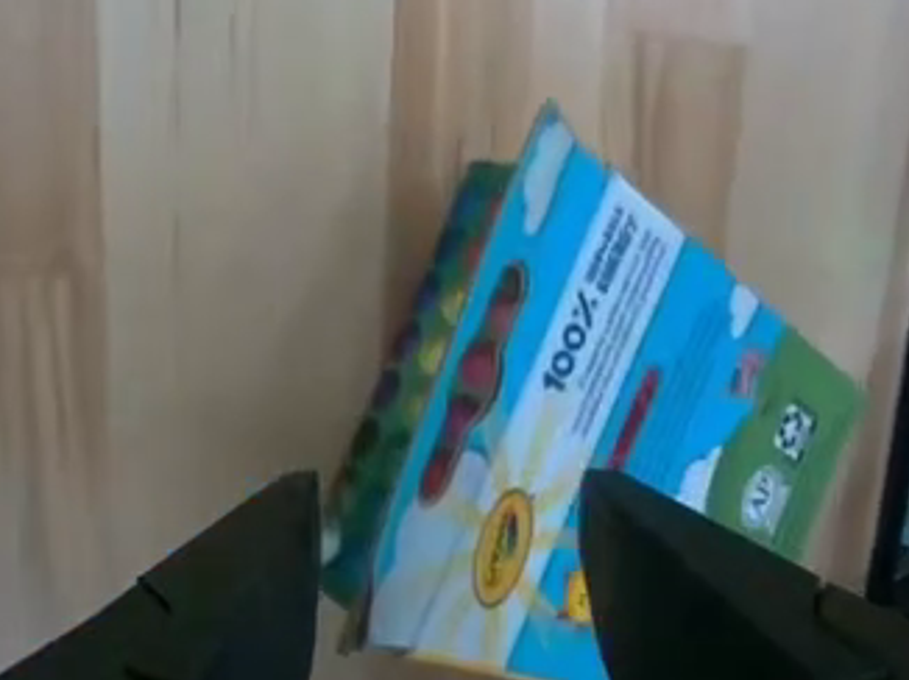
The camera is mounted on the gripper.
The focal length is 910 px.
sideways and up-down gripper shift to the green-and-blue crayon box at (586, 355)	right 17 millimeters, then up 14 millimeters
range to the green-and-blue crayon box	118 millimeters
